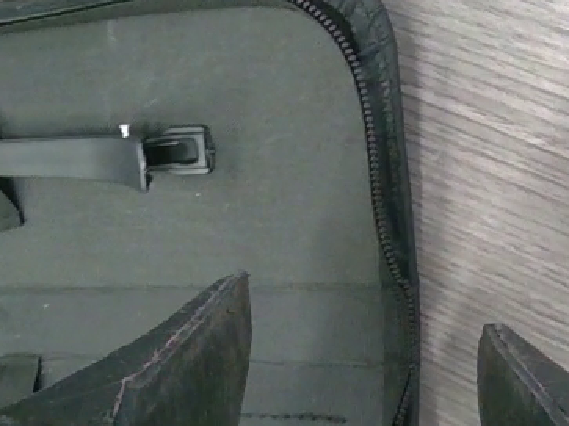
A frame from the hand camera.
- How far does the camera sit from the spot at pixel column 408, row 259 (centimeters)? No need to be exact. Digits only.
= 17
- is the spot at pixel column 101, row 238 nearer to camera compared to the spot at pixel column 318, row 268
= No.
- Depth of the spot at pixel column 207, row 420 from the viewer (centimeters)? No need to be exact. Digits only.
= 12
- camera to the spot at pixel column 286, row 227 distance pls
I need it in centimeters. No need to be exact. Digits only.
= 19
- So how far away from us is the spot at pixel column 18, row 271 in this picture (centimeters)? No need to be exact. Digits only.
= 23
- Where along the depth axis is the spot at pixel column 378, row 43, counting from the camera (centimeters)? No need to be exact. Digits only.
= 17
